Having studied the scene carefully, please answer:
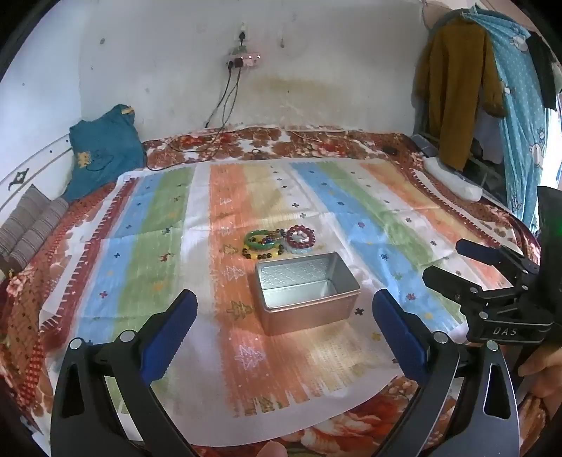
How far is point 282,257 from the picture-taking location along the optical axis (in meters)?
0.43

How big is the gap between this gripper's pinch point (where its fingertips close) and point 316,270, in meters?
0.24

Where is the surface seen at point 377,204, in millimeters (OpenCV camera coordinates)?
(294, -88, 639)

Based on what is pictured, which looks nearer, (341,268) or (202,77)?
(341,268)

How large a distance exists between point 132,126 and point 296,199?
983mm

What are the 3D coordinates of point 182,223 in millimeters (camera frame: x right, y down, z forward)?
(-249, -21, 483)

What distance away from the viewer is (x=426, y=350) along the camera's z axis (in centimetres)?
5.6

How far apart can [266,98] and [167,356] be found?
1166mm

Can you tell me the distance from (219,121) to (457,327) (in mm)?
1235

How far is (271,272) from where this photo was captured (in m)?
0.34

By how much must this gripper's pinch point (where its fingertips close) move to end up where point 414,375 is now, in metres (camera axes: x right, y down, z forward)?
(0.048, 0.019, -0.074)

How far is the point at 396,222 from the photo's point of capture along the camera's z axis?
0.56 metres

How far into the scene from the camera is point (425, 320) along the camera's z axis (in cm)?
31.0

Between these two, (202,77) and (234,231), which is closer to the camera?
(234,231)

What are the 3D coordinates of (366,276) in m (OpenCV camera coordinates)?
(0.153, 0.084, 0.381)

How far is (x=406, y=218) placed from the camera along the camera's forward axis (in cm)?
58.8

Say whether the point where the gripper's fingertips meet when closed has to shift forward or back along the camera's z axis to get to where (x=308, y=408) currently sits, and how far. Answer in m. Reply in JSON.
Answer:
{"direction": "forward", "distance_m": 0.060}

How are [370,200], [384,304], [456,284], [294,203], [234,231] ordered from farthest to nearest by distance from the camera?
[370,200]
[294,203]
[234,231]
[456,284]
[384,304]

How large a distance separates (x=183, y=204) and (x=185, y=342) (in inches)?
15.85

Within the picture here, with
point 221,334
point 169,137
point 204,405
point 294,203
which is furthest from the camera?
point 169,137

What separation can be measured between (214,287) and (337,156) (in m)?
0.85

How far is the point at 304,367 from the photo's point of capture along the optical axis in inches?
9.67

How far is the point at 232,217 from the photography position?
0.52 m

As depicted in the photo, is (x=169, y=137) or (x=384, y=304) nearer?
(x=384, y=304)

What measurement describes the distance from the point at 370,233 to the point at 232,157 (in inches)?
25.11

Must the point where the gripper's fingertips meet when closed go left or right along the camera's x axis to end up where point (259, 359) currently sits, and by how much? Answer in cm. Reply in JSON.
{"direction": "left", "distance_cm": 3.4}

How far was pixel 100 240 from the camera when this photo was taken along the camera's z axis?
1.323ft
